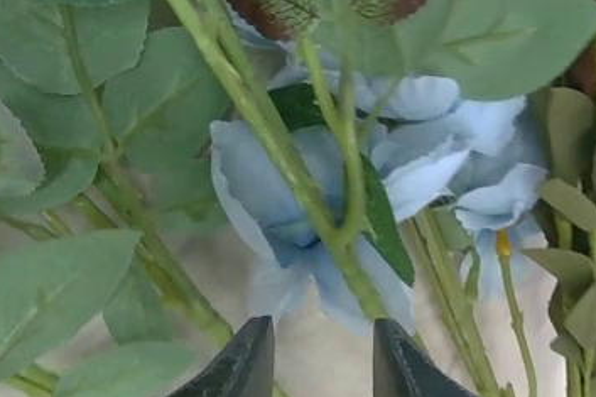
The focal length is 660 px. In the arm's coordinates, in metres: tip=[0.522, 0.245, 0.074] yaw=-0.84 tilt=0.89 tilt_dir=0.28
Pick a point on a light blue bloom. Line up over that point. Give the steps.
Light blue bloom: pixel (264, 208)
Going straight down, the gripper lands at: (262, 310)
Gap right in the picture ~ -0.008 m
Gap up in the picture ~ 0.029 m
Picture right, in the arm's axes = (cos(yaw), sin(yaw)) = (cos(-0.84), sin(-0.84)) = (0.667, -0.745)
Picture up, in the arm's axes = (-sin(yaw), cos(yaw)) = (0.745, 0.667)
Move = gap right * picture right + gap up * picture up = -0.008 * (0.667, -0.745) + 0.029 * (0.745, 0.667) = (0.016, 0.025) m
New position = tip + move = (0.522, 0.245) + (0.016, 0.025) = (0.538, 0.270) m
Length of the move = sqrt(0.016**2 + 0.025**2) = 0.030 m
Lined up before moving (within 0.02 m)? 0.030 >= 0.02, so no
